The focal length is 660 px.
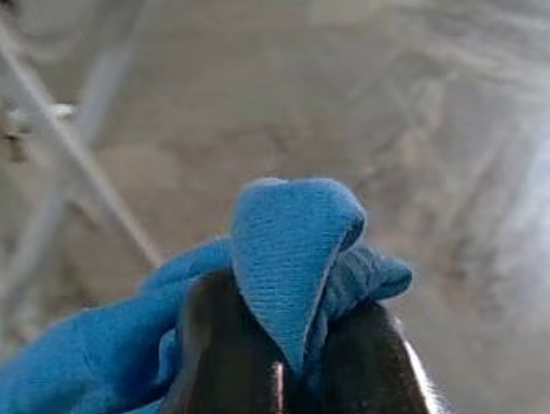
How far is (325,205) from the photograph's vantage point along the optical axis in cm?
7.8

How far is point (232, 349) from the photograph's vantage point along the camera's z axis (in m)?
0.066

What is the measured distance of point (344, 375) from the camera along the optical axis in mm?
66

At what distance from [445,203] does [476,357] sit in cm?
32.5

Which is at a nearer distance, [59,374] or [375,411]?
[375,411]

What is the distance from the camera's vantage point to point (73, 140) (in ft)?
1.662

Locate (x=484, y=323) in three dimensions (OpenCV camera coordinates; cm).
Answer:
(31.9, 18.0, 100.3)

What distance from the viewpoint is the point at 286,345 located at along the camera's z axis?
0.223 ft

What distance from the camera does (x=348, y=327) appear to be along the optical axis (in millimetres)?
73

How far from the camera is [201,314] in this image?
0.235 ft

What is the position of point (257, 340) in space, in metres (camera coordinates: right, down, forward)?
(-0.002, 0.014, 0.068)

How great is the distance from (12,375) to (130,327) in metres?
0.029

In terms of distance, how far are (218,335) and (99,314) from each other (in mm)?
50

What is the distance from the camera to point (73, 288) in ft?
2.878

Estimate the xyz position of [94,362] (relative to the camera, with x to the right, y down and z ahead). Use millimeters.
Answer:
(-30, 26, 107)

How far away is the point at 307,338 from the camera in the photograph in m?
0.070

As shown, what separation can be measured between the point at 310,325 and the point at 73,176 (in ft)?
1.648
